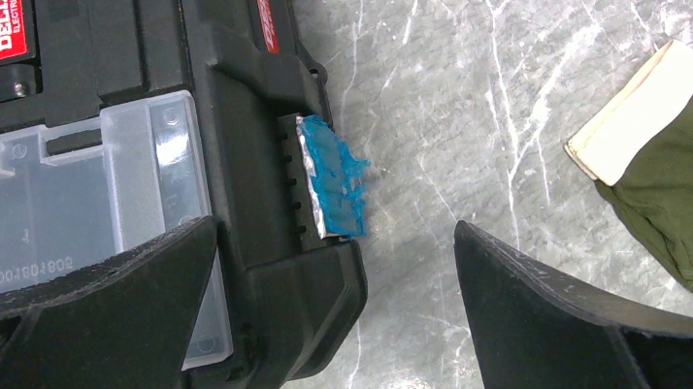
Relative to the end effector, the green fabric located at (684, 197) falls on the right.
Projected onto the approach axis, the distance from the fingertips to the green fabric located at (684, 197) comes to 0.117 m.
